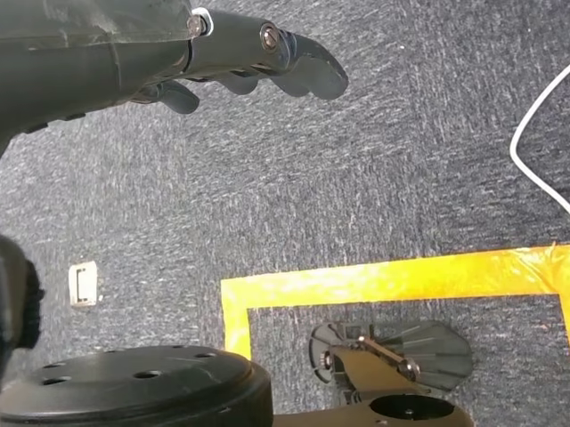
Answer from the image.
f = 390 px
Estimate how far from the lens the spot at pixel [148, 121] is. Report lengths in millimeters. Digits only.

1007

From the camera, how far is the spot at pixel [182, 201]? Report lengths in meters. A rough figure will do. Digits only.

0.93

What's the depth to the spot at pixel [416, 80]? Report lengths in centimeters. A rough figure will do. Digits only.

68

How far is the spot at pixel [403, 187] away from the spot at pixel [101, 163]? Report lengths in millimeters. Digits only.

868

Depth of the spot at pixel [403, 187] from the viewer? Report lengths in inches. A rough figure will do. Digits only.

27

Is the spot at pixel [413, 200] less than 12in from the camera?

no

